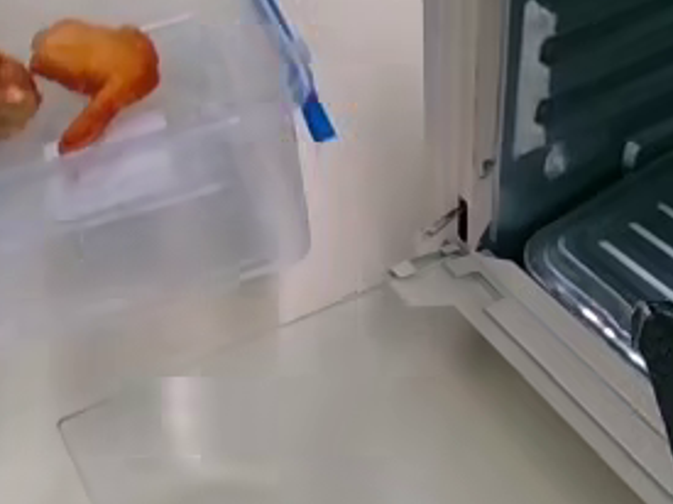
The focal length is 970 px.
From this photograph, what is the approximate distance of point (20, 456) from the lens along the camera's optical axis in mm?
330

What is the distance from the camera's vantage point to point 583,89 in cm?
31.3

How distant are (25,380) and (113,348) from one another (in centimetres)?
3.5

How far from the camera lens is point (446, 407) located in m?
0.326

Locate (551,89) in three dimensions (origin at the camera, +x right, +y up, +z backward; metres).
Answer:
(0.066, 0.051, -0.306)

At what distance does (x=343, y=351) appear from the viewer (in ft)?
1.144

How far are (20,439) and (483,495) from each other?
161mm

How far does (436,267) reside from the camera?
332mm

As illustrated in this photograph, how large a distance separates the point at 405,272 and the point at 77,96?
0.590 feet

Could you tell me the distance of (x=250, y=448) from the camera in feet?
1.056

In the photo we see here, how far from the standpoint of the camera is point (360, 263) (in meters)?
0.381

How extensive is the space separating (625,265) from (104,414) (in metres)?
0.185

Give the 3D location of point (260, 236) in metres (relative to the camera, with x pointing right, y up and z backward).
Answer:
(-0.028, 0.006, -0.354)

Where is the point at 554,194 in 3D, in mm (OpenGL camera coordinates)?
(74, 20, -338)

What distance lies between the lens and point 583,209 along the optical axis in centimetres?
34.1

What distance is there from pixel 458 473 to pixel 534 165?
10.3 centimetres

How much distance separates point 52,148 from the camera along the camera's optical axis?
0.404m

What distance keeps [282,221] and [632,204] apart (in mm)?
122
